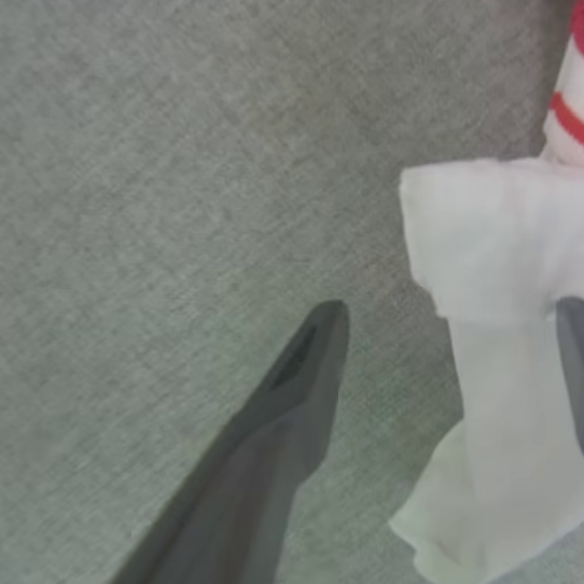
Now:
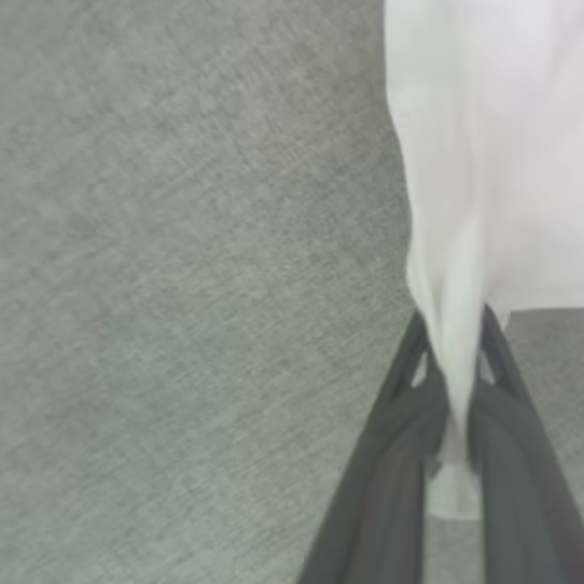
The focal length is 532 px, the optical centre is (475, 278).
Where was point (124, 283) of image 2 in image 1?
out of view
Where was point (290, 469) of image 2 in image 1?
[140, 488]
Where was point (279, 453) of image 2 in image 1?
[126, 474]
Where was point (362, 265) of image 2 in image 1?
[173, 274]
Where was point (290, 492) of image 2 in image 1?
[145, 512]
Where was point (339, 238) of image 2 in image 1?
[145, 249]
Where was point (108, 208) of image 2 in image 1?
out of view
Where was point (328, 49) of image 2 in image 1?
[100, 55]
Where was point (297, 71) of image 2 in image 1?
[74, 83]
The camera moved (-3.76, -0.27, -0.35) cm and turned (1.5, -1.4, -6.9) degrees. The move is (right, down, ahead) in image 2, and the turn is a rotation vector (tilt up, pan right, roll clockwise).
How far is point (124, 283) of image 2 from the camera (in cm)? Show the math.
In image 1: out of view, so can't triangulate
Depth by eye ~ 12.0 cm
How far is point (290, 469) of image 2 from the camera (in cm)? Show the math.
In image 1: (140, 488)
Lens distortion: too large to triangulate
Depth by eye ~ 12.9 cm
